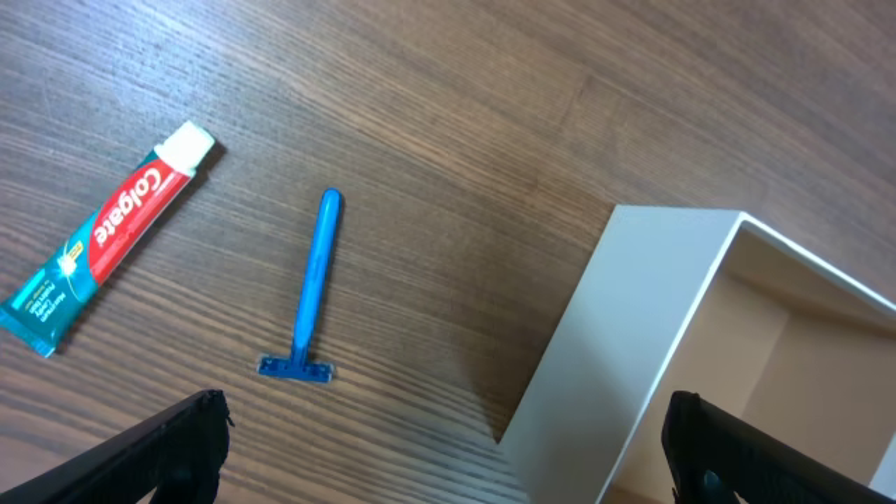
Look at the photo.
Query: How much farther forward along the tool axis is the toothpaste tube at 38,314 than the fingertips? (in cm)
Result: Something like 12.2 cm.
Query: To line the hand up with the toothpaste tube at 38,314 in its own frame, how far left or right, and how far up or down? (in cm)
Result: Move the gripper 21.0 cm left and 5.7 cm down.
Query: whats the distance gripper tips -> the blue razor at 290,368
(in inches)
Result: The blue razor at 290,368 is 7.5 in away.
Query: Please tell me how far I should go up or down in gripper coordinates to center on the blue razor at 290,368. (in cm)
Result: The up/down offset of the blue razor at 290,368 from the tool axis, in gripper coordinates, is 10.2 cm down.
